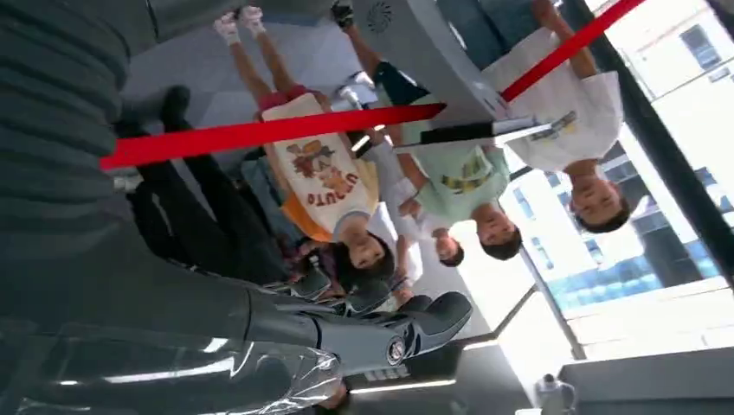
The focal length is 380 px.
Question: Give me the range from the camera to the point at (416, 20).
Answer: about 1053 millimetres

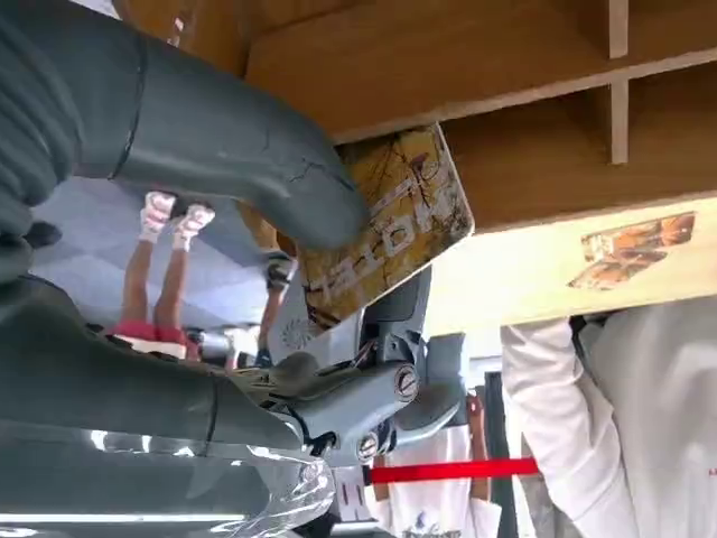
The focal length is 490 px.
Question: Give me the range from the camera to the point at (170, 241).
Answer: about 1786 millimetres

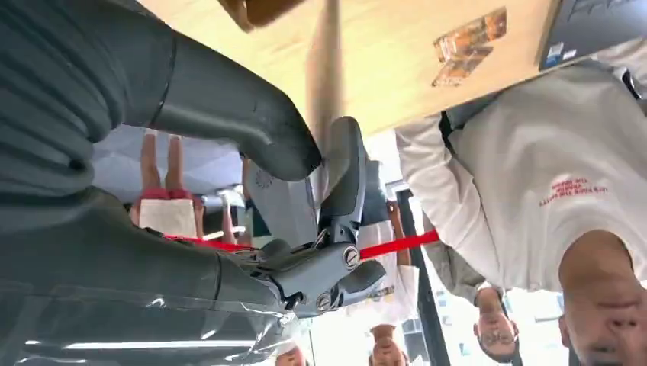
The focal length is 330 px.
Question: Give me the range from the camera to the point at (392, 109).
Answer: about 569 millimetres

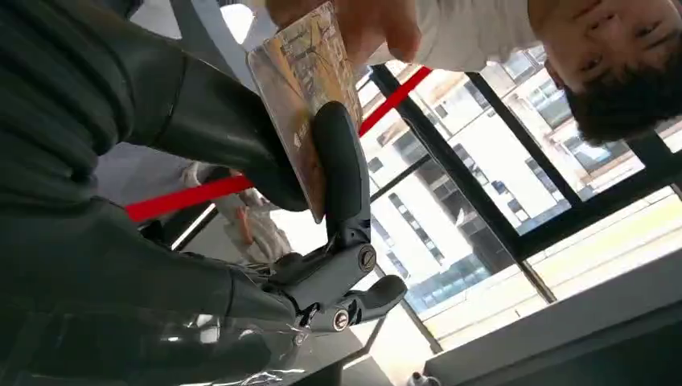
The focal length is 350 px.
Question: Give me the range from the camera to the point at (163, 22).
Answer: about 1411 millimetres

